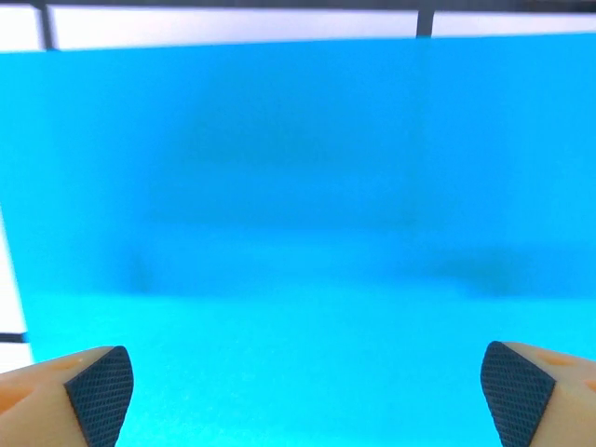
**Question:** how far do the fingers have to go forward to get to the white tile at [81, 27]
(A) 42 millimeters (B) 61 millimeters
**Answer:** (A) 42 millimeters

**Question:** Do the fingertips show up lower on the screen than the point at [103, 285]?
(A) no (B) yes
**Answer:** (B) yes

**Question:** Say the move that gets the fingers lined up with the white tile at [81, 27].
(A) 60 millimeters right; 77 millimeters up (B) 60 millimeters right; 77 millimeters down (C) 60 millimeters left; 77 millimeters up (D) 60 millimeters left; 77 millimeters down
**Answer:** (C) 60 millimeters left; 77 millimeters up

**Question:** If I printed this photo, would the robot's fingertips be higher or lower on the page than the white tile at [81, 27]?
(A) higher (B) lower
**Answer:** (B) lower

